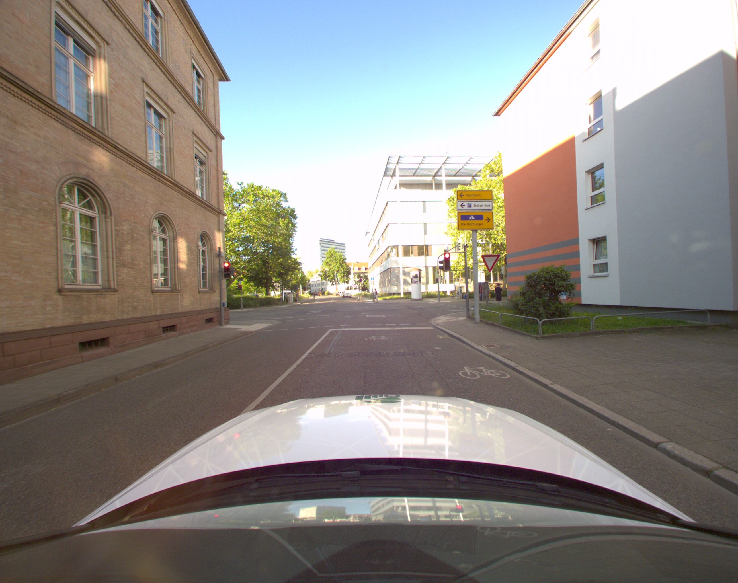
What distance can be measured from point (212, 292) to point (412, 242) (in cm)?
3764

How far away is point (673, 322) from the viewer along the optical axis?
7.67m

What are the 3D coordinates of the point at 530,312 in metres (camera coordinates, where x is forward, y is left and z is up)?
(9.26, -5.22, -0.74)

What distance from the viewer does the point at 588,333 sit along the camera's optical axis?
24.7 feet

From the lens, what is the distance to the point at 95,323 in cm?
725

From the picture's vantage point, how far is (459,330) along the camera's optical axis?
9.97 m

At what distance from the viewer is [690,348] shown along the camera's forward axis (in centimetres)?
564

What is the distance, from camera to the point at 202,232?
1296cm

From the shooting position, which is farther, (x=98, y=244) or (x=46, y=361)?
(x=98, y=244)

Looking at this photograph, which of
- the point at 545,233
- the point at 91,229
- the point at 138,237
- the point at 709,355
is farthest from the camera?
the point at 545,233

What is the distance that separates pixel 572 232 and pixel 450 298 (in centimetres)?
2518

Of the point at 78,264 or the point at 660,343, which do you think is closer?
the point at 660,343

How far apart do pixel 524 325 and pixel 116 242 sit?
1255 centimetres

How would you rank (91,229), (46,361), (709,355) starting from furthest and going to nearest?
(91,229) > (46,361) > (709,355)

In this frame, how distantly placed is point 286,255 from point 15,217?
31.5 metres

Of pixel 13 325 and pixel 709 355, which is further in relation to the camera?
pixel 13 325

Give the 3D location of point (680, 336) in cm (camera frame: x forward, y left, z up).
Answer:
(671, -743, -111)

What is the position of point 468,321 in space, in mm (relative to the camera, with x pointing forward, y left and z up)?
(12024, -4089, -1345)

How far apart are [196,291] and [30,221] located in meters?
6.58

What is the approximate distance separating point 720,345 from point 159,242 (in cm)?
1609

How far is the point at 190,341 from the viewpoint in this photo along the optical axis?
31.0 ft

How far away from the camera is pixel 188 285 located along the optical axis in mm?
11595

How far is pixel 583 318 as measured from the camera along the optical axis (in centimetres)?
880
